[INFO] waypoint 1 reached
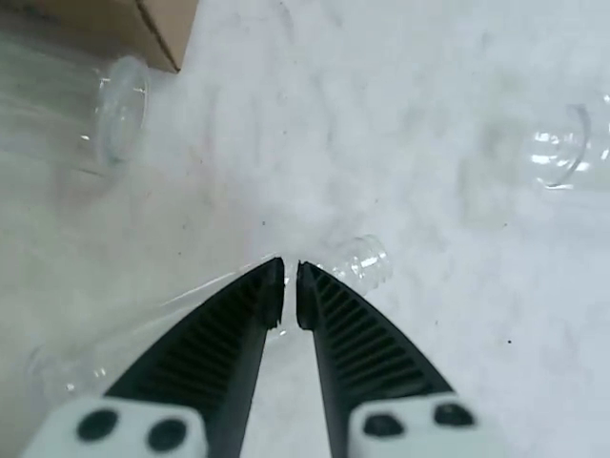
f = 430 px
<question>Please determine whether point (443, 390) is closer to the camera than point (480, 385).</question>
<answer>Yep</answer>
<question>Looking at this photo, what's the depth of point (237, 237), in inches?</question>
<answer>6.3 inches</answer>
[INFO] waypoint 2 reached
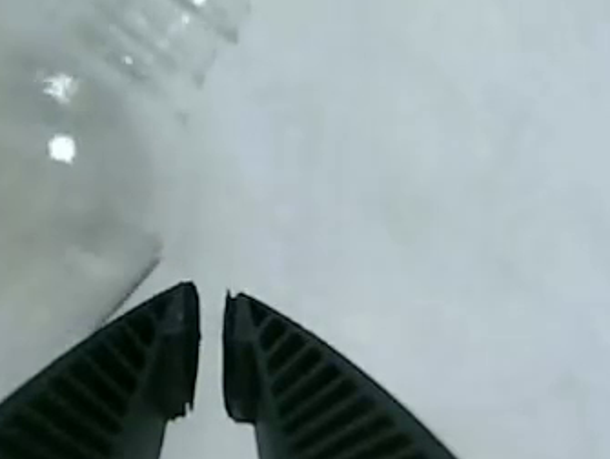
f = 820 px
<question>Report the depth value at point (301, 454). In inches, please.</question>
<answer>4.0 inches</answer>
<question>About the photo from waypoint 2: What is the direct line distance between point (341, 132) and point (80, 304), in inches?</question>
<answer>2.1 inches</answer>
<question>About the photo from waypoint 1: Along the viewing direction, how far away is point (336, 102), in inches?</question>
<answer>6.5 inches</answer>
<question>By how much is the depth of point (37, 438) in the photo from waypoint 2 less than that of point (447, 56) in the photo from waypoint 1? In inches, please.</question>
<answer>2.9 inches</answer>
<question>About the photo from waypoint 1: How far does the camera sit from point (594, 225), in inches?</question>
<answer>6.8 inches</answer>
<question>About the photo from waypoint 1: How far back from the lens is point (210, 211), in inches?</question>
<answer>6.3 inches</answer>
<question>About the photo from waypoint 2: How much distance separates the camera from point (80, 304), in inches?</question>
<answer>5.5 inches</answer>
